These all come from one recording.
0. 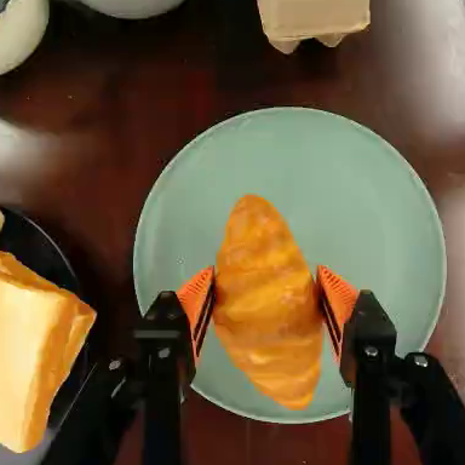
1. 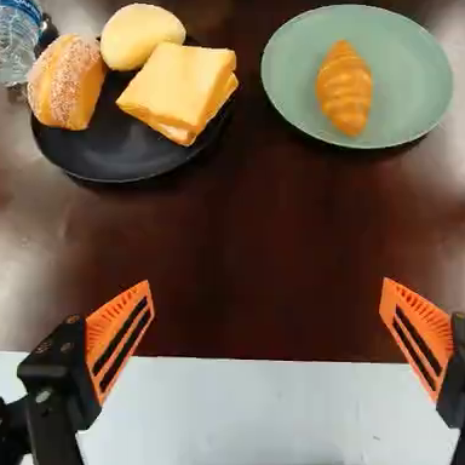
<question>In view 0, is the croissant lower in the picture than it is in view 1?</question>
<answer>yes</answer>
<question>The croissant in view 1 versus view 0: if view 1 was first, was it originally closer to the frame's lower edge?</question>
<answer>no</answer>
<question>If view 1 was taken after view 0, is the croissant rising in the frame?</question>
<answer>yes</answer>
